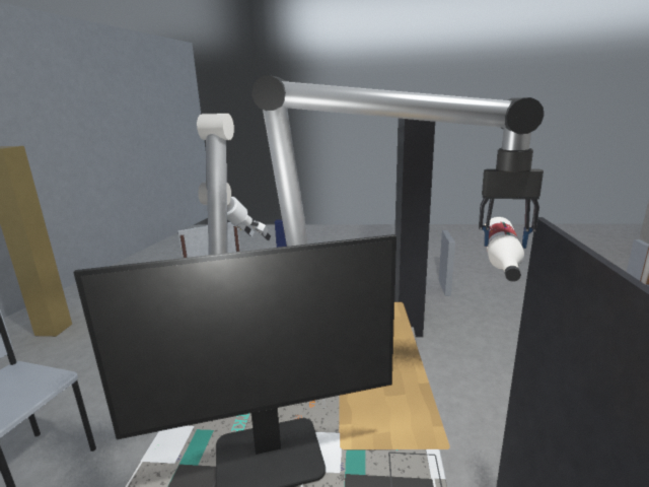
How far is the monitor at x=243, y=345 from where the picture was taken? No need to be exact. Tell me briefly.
It's 0.76 m away.

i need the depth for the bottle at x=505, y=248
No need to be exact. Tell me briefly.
The depth is 0.91 m.

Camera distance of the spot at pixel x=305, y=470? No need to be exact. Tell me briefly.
The camera is 0.82 m from the spot at pixel x=305, y=470.

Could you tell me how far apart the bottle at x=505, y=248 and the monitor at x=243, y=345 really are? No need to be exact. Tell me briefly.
Close to 0.61 m.

